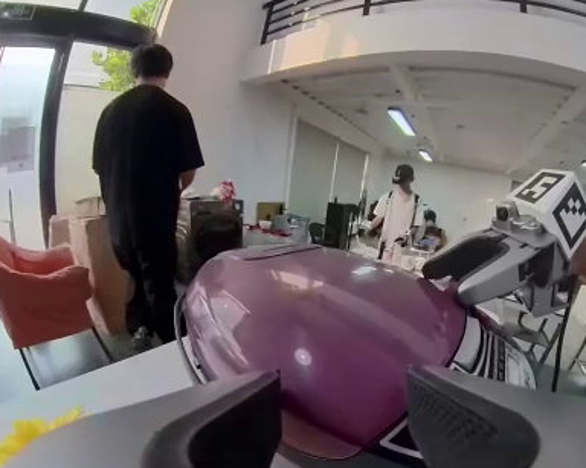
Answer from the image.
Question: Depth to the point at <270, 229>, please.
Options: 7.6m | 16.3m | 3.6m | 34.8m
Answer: 3.6m

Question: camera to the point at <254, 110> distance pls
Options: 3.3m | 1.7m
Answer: 3.3m

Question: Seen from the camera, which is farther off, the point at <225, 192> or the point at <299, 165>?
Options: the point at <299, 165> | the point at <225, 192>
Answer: the point at <299, 165>

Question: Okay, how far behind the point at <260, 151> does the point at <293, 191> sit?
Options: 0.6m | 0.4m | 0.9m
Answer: 0.9m

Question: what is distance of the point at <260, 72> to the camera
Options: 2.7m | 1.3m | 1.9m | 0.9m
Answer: 2.7m

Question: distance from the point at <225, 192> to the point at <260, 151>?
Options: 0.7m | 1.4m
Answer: 1.4m

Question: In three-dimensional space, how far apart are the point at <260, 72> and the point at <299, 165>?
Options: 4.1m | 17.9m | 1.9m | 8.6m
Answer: 1.9m

